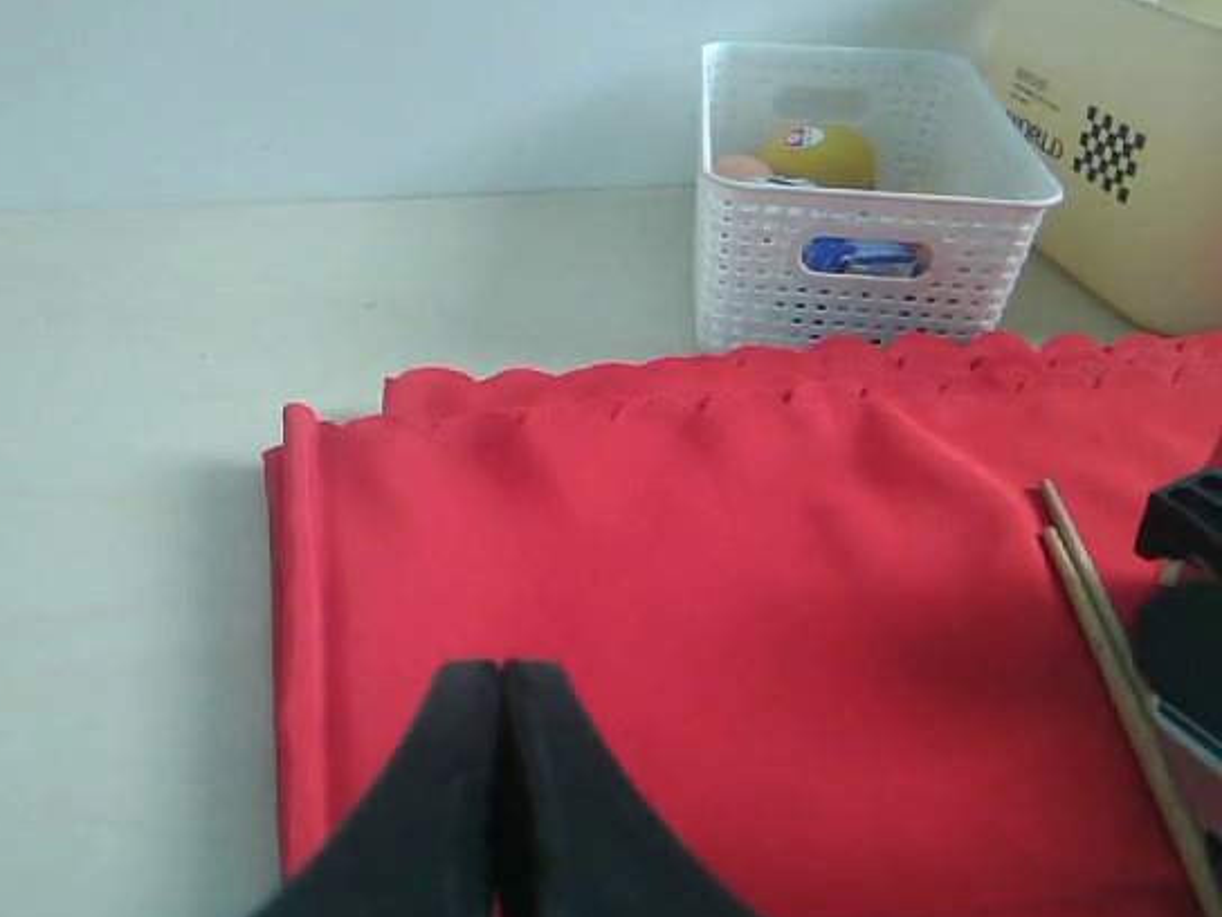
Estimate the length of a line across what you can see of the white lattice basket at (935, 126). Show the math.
Actual span ~ 13.9 cm
Edges: (696, 195), (1044, 208)
Span in pixels = sqrt((1044 - 696)**2 + (208 - 195)**2) = 348 px
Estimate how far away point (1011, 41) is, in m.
0.591
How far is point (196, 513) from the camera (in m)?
0.423
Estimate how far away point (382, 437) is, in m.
0.443
